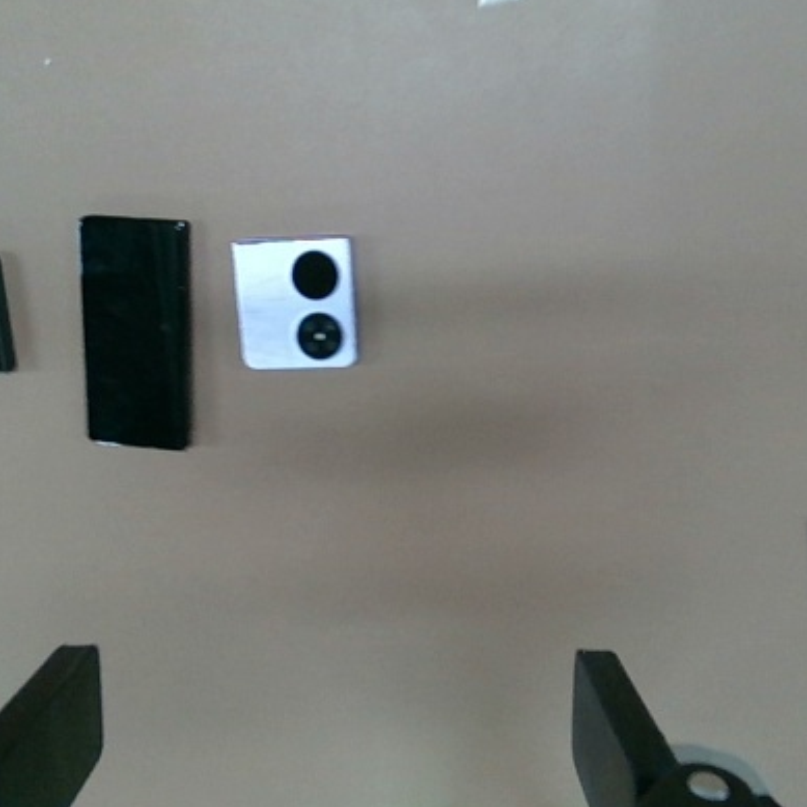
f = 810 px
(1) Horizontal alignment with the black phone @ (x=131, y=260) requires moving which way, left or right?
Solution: Left, judging by the image.
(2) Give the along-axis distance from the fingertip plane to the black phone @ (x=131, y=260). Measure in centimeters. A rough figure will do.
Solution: Still 36 cm.
